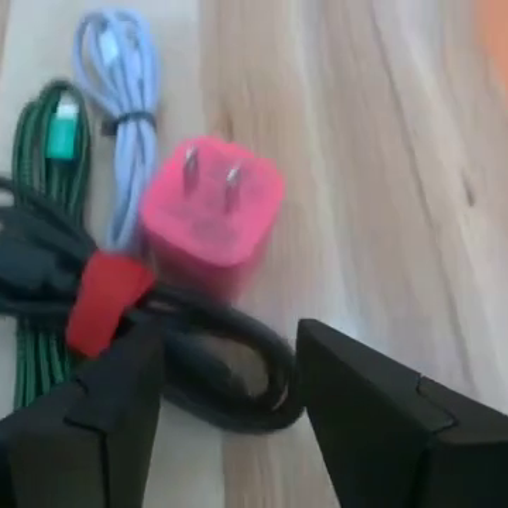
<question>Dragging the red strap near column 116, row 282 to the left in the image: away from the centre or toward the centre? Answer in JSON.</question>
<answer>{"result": "away from the centre"}</answer>
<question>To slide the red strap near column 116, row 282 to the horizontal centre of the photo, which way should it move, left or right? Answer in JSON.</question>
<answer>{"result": "right"}</answer>
